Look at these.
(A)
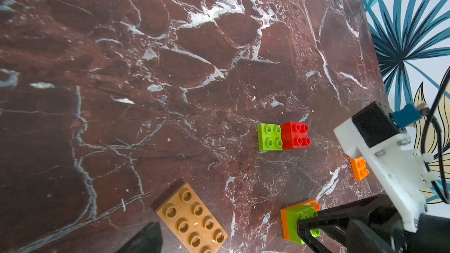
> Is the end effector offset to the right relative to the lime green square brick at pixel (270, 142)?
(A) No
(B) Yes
(A)
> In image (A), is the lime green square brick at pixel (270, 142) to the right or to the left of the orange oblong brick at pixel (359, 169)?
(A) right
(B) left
(B)
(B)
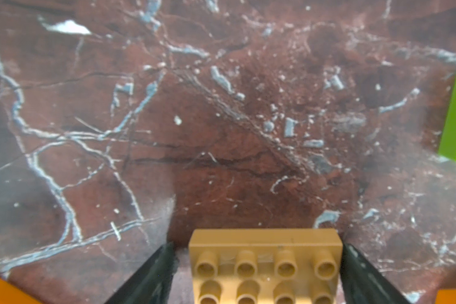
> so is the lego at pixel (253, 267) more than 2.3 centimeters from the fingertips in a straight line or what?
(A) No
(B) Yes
(A)
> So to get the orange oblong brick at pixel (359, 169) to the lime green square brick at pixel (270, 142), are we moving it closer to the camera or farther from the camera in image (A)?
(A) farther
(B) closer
(B)
